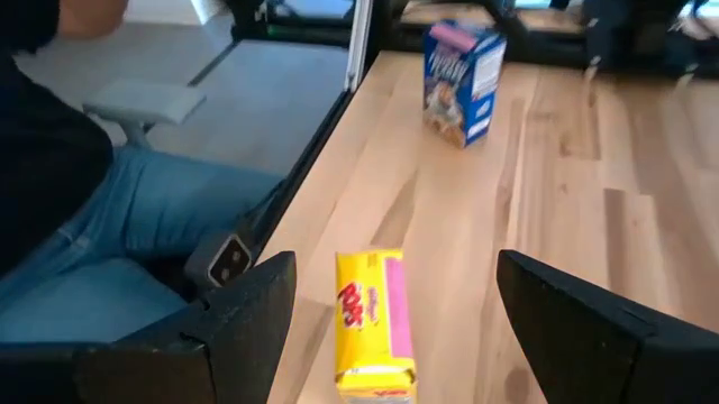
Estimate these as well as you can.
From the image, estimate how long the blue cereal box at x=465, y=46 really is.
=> around 129 mm
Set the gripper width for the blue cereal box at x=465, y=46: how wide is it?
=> around 80 mm
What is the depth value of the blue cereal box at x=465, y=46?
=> around 349 mm
